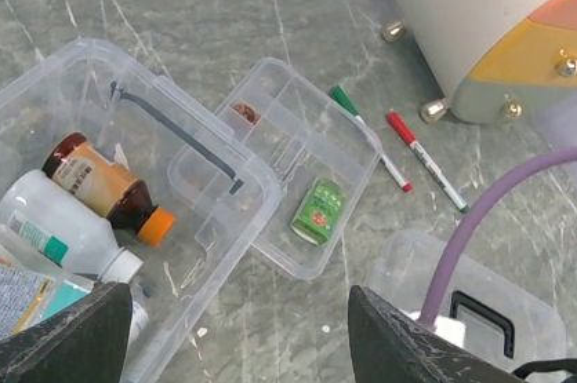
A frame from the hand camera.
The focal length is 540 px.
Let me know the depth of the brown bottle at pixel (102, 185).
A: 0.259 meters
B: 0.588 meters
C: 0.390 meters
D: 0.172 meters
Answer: C: 0.390 meters
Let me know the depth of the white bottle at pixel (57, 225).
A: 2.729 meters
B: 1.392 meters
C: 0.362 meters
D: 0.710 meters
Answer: C: 0.362 meters
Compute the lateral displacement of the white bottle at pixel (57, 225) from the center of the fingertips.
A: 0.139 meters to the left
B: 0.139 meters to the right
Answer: A: 0.139 meters to the left
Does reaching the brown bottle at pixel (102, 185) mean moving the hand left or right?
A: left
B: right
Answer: A: left
